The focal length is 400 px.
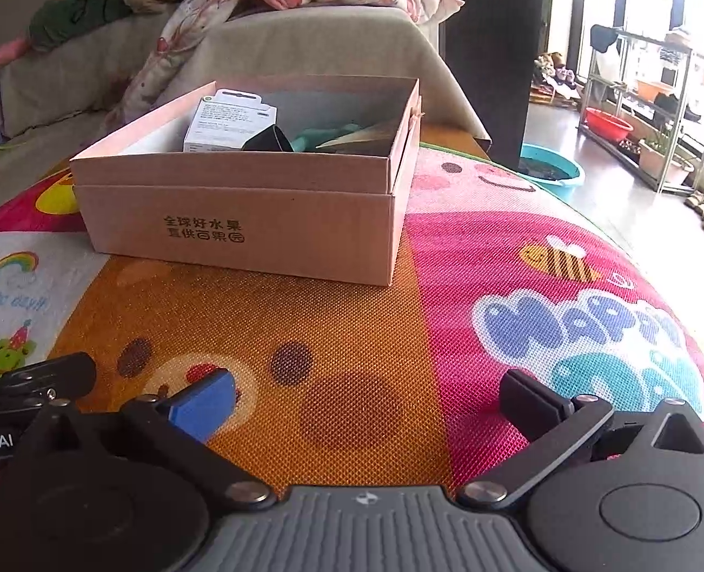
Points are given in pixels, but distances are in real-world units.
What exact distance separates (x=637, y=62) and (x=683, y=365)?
2683mm

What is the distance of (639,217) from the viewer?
1352 millimetres

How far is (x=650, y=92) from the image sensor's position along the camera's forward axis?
4.998 ft

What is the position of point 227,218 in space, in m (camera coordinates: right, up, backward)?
(-0.062, 0.033, -0.192)

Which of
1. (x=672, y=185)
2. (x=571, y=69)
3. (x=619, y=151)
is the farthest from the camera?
(x=571, y=69)

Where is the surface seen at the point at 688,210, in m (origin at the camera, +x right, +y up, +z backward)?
(1.621, 0.357, -1.416)

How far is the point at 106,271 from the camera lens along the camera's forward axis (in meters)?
0.22

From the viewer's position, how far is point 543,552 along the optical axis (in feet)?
0.13

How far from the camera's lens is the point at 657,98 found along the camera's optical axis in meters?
1.42

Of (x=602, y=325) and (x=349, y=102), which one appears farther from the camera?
(x=349, y=102)

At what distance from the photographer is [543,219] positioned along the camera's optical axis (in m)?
0.25

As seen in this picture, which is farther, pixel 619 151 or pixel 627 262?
pixel 619 151

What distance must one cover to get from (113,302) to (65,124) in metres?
1.02

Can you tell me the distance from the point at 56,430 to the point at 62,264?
0.21 meters

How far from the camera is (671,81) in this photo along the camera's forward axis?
1583 millimetres

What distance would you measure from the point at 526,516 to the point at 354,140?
23.1 centimetres

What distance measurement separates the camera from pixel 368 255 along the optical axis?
0.19 m

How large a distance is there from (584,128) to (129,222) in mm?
2737

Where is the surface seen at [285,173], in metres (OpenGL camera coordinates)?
(-0.030, 0.050, -0.173)

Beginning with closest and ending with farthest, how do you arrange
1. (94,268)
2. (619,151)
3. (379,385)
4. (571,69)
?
(379,385)
(94,268)
(619,151)
(571,69)

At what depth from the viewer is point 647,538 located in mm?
37

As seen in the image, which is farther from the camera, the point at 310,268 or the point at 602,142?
the point at 602,142

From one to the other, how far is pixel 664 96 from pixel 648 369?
82.21 inches
